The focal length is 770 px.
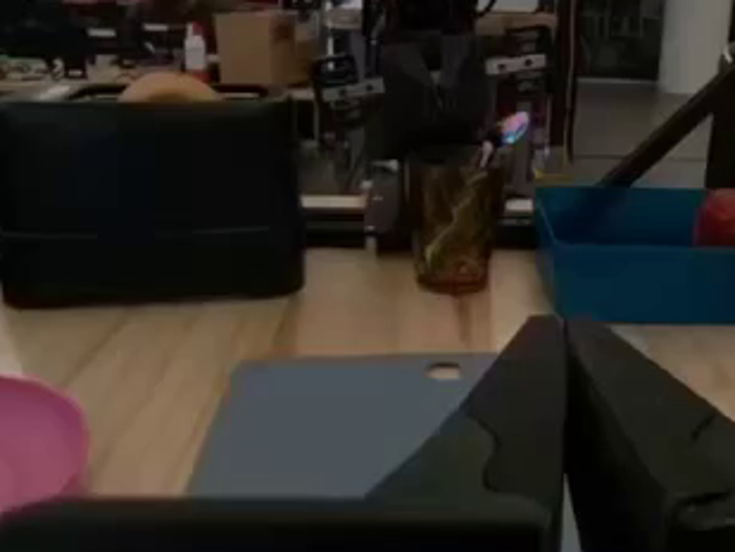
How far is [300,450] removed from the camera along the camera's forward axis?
0.449 metres

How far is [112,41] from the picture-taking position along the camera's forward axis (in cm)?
282.8

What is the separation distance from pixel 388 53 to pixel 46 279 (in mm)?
316

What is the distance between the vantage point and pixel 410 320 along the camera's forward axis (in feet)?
2.016

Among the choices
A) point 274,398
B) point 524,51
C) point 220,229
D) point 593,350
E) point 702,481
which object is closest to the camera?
point 702,481

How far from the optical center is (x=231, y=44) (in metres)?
2.643

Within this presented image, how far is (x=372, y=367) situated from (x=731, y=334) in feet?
0.922

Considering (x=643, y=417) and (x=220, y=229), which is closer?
(x=643, y=417)

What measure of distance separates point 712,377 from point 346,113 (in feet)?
1.089

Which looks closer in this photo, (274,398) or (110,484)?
(110,484)

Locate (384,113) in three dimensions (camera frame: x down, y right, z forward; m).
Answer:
(-0.125, 0.014, 0.589)

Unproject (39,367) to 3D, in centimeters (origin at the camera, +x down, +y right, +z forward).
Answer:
(5.9, -21.2, 55.7)

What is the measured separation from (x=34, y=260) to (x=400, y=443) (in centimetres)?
34.3

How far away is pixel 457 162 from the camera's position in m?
0.647

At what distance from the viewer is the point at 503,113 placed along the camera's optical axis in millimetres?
678

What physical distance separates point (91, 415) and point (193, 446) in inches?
2.99

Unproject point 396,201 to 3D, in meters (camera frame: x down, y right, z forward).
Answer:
(-0.073, 0.030, 0.750)

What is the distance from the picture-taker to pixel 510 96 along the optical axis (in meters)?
0.610

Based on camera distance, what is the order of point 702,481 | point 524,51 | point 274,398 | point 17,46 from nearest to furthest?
point 702,481 → point 274,398 → point 524,51 → point 17,46

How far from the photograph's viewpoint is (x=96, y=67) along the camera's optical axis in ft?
9.447

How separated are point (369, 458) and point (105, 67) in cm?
272.9

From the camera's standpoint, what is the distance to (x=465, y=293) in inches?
25.96
